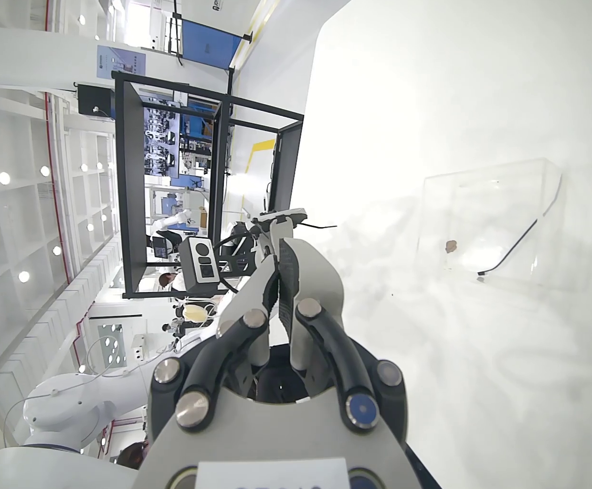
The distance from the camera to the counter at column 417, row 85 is 27.6 centimetres.
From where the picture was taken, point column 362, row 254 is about 36.6 centimetres away.
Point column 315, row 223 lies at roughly 49.6 centimetres from the camera.
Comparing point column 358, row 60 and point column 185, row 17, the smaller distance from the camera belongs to point column 358, row 60.
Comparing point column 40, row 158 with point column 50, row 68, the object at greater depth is point column 40, row 158.
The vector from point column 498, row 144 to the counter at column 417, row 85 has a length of 13.5 centimetres.
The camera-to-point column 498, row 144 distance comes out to 20.1 centimetres.
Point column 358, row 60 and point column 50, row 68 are 445.7 centimetres apart.
